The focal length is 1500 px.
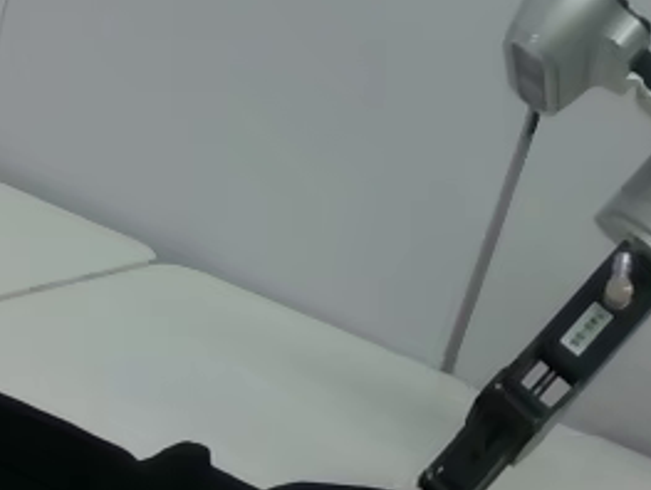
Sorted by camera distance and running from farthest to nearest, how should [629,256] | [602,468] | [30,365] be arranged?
[602,468], [30,365], [629,256]

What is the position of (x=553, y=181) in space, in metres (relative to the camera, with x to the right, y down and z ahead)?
(0.137, -0.038, 0.922)

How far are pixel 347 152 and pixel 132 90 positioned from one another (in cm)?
15.8

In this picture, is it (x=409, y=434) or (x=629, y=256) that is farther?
(x=409, y=434)

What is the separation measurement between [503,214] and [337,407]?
0.187 meters

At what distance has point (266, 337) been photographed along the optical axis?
0.901 m

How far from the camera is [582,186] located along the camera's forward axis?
917 mm

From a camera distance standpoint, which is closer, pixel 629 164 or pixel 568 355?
pixel 568 355

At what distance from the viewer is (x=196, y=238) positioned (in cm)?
100.7

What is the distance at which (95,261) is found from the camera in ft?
3.077

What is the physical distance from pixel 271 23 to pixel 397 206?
5.67 inches

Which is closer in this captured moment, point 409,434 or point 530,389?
point 530,389

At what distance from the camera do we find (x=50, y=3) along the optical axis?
1.019m

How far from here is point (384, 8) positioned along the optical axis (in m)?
0.942

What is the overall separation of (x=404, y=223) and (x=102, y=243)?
0.198m

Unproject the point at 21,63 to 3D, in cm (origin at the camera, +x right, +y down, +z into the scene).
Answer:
(-21.2, -12.7, 103.4)

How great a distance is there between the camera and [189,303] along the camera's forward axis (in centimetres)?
91.9

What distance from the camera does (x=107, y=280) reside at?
0.909m

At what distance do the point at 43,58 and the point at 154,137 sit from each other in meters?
0.100

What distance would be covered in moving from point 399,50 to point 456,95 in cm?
4.6

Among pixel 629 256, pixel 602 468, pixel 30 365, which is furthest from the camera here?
pixel 602 468

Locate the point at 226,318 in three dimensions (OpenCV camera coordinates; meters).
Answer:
(-0.060, 0.044, 0.915)

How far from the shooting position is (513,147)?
0.928m
